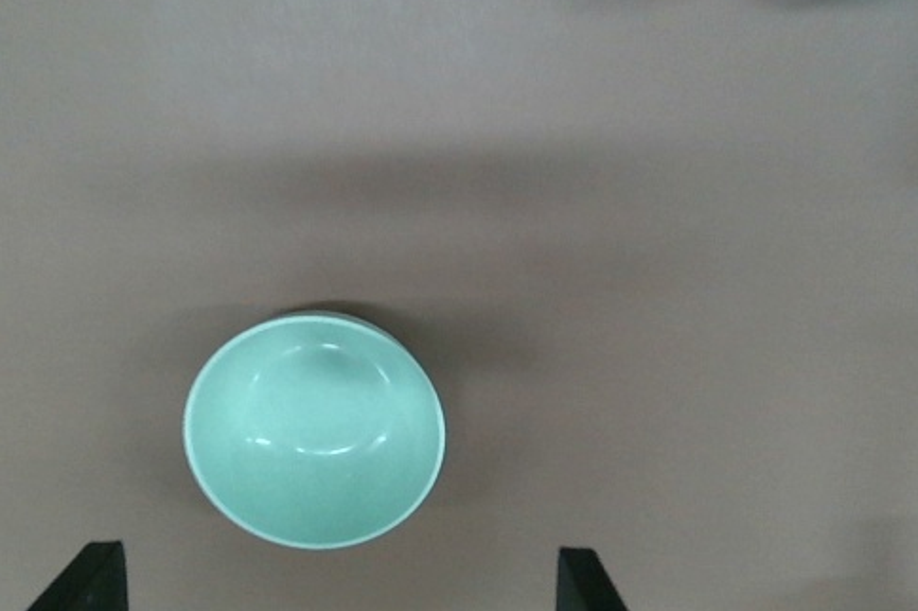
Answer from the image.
Q1. How far left or right should I steer the arm to line up with the green bowl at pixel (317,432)? Tell me briefly.
A1. Should be 0.033 meters to the left.

Q2. Tell me whether the jaws would still fall short of the green bowl once pushed 0.6 meters along their axis.
A2. No.

